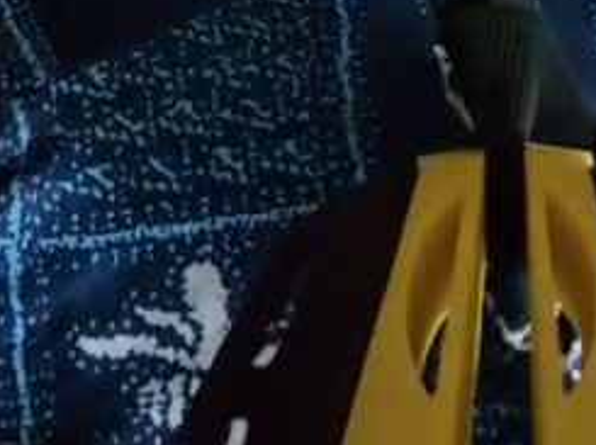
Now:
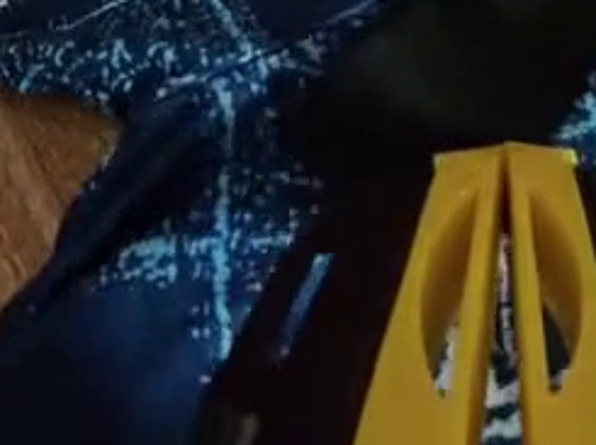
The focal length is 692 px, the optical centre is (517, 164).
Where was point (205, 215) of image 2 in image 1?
[0, 218]
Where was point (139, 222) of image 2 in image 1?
out of view
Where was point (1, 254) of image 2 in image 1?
out of view
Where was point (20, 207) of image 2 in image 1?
out of view
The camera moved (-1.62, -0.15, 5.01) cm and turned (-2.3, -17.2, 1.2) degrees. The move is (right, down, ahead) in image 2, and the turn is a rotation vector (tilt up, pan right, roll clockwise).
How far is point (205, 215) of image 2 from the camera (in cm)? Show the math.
Same point in image 1: (0, 218)
Lens distortion: too large to triangulate
Estimated depth ≈ 20.5 cm
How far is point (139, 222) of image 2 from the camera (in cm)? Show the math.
Same point in image 1: out of view, so can't triangulate
Estimated depth ≈ 20.3 cm
